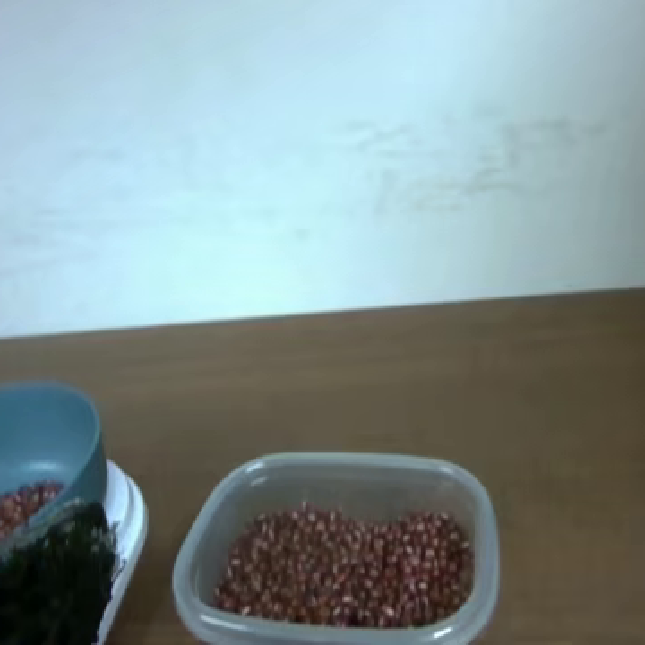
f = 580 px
measured fingertip distance to the bowl at pixel (2,438): 41.0 centimetres
the container at pixel (373,486) left-right relation to gripper: left
TCP to the container at pixel (373,486) along tool axis: 20.4 centimetres
